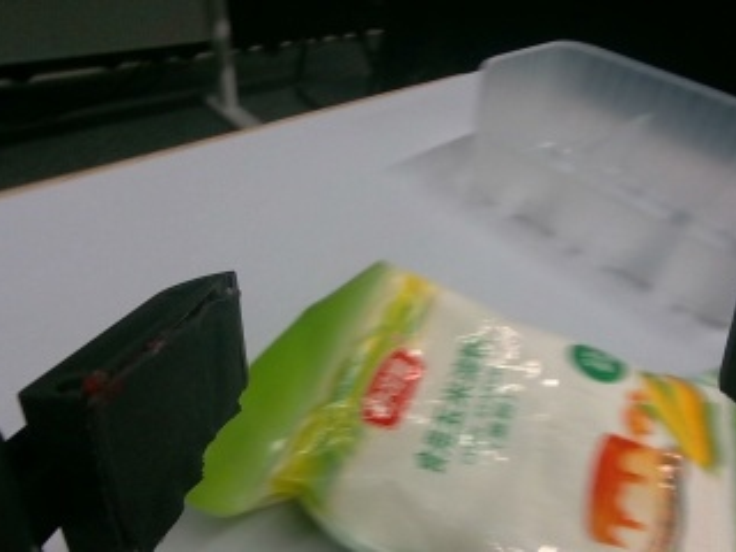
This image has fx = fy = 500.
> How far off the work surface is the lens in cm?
20
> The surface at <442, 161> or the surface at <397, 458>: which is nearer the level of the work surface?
surface at <442, 161>
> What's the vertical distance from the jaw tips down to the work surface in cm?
12
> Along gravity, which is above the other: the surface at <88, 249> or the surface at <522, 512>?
surface at <522, 512>
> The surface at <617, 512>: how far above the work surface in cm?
3
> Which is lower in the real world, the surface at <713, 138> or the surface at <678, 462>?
surface at <678, 462>
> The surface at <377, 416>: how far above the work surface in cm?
2
